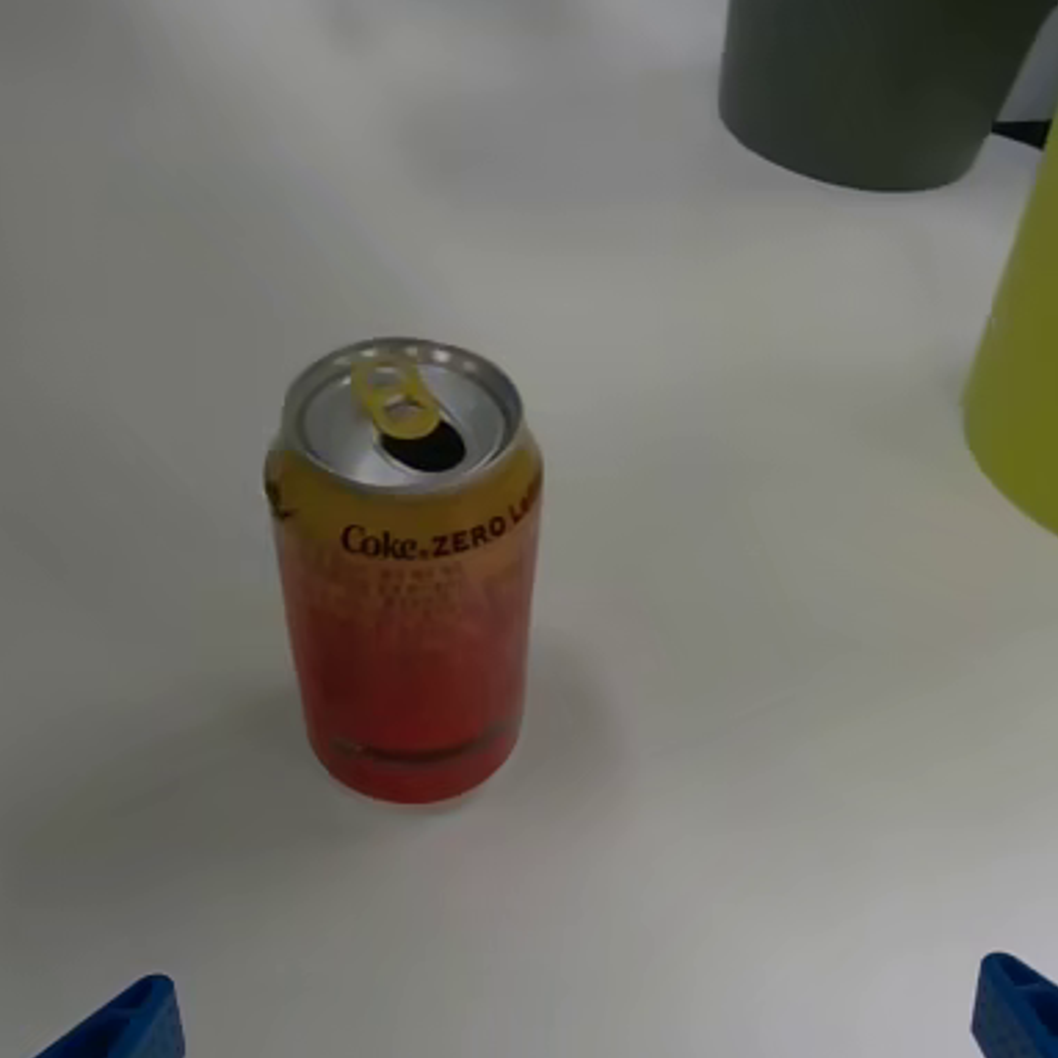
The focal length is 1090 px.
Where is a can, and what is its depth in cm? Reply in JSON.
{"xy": [401, 515], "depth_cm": 23.5}
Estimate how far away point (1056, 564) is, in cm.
43.0
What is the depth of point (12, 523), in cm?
37.3
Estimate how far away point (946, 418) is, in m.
0.48
